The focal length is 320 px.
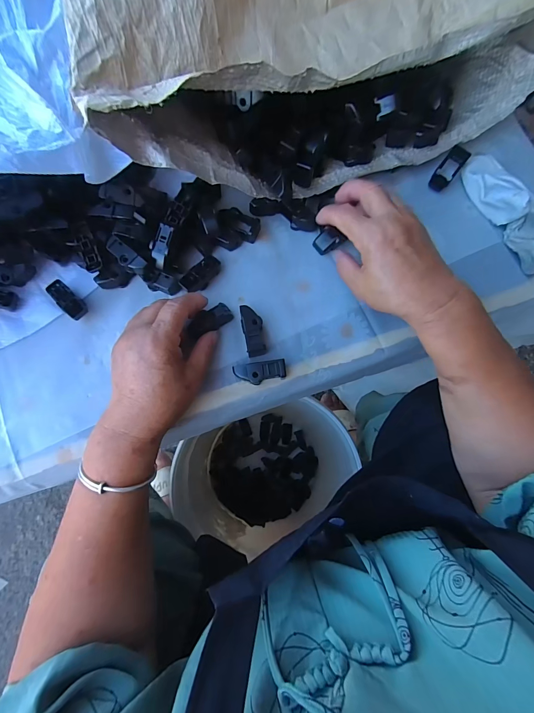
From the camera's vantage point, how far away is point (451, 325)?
0.261 metres

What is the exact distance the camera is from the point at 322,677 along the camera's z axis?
18.9 cm

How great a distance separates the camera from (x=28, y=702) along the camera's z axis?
7.70 inches

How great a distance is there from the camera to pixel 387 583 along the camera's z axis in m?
0.226

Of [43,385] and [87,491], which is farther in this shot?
[43,385]

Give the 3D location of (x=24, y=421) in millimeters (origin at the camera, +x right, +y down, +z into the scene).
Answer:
(-223, 60, 298)

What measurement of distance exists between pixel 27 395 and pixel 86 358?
0.199 ft

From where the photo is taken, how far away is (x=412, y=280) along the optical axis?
26.5 cm

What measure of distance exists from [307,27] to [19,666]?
0.558 metres

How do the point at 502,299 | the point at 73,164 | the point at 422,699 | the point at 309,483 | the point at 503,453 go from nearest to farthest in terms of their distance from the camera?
the point at 422,699, the point at 73,164, the point at 503,453, the point at 502,299, the point at 309,483

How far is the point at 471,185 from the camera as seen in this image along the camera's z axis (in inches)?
14.54

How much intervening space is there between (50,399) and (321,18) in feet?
1.393

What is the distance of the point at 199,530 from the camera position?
530 millimetres

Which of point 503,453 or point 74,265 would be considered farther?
point 74,265

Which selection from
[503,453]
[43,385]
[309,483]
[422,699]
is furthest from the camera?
[309,483]

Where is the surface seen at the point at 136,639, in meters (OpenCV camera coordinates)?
(-0.109, 0.235, 0.269)

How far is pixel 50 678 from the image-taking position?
0.659 ft

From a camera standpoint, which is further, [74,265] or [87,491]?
[74,265]

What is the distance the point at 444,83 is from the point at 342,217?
24.4cm

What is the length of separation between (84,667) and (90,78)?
39.4 cm

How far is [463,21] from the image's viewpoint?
28.8 centimetres

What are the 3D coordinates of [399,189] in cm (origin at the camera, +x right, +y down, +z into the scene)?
(15.7, -19.8, 38.4)

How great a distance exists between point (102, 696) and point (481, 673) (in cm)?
23.1
